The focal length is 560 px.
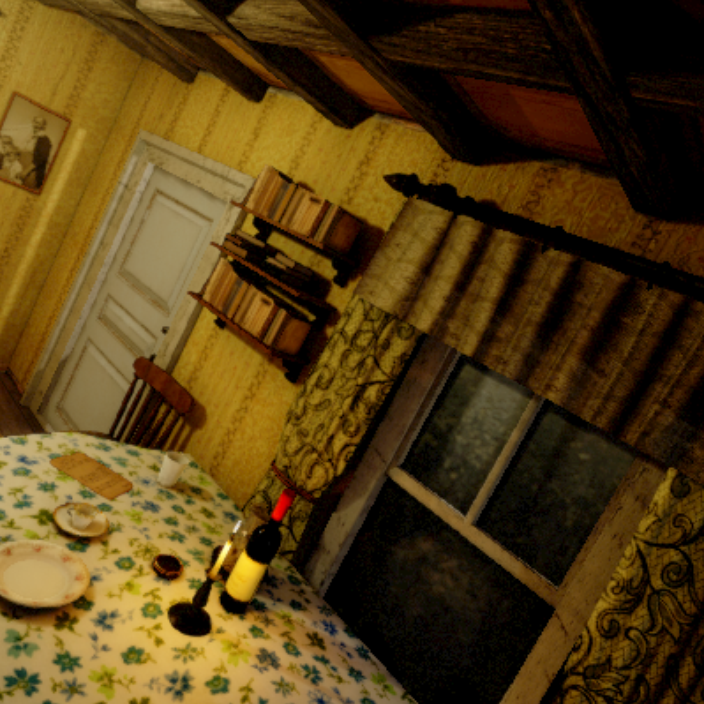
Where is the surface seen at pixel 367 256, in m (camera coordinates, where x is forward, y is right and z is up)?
(2.76, 0.08, 0.47)

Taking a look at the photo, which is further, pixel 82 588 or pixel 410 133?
pixel 410 133

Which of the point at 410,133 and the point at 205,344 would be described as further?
the point at 205,344

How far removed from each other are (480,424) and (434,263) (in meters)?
0.68

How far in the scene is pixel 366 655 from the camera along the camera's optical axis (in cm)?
216

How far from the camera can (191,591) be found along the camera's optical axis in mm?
2015

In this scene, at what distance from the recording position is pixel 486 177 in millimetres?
2449

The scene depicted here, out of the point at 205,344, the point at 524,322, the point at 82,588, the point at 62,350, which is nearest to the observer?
the point at 82,588

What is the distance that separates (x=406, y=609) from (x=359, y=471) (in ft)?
1.94

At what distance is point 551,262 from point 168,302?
2613 mm

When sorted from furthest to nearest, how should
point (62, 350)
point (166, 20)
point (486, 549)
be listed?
point (62, 350), point (166, 20), point (486, 549)

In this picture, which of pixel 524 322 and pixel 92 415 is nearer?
pixel 524 322

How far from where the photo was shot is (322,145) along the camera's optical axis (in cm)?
310

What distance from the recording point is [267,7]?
212cm

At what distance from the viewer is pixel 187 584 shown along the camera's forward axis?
2041 millimetres

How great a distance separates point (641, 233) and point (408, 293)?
34.7 inches

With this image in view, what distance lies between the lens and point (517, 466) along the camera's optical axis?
7.21 ft

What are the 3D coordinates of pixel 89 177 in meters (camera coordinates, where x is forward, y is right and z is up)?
(4.65, -2.17, 1.46)

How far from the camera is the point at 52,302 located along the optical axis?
4.63 metres

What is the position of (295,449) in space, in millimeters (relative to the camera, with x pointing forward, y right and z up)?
(2604, -257, -441)

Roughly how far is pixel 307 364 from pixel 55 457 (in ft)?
3.90

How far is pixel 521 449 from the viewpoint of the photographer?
2.20 m

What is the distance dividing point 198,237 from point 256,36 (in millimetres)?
1625
